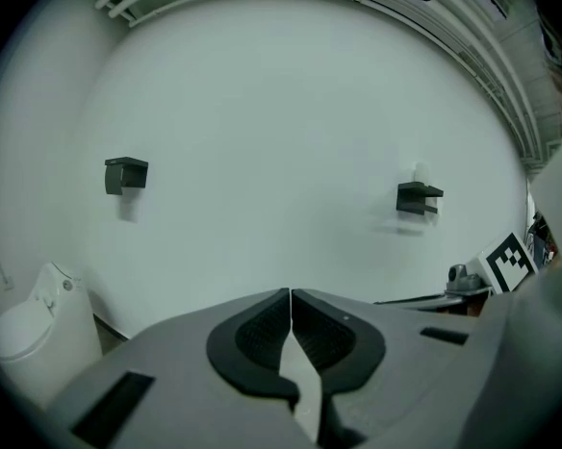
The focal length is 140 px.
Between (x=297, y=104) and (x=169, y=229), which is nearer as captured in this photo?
(x=297, y=104)

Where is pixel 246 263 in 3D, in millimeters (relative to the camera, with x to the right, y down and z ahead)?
(-113, 130, 466)

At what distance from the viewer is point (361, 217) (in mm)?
450

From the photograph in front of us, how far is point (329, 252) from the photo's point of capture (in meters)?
0.461

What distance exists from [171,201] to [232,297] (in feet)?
1.315

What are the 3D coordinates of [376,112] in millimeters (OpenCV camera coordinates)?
(366, -434, 406)

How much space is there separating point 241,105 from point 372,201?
0.571m

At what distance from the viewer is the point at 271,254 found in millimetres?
462

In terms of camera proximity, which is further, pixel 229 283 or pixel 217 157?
pixel 229 283

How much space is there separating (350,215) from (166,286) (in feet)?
2.442

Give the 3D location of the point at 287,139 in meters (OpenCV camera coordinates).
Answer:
(0.018, -0.272, 0.423)

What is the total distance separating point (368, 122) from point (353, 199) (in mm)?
306

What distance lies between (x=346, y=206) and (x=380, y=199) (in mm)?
138

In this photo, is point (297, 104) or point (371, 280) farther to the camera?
point (371, 280)

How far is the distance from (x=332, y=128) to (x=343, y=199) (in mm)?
249

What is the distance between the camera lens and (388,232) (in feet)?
1.495

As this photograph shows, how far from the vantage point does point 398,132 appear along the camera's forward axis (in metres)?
0.413

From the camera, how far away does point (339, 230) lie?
0.454m

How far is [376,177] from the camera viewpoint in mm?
435

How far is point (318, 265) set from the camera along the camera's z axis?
466 mm

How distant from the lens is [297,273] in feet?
1.536
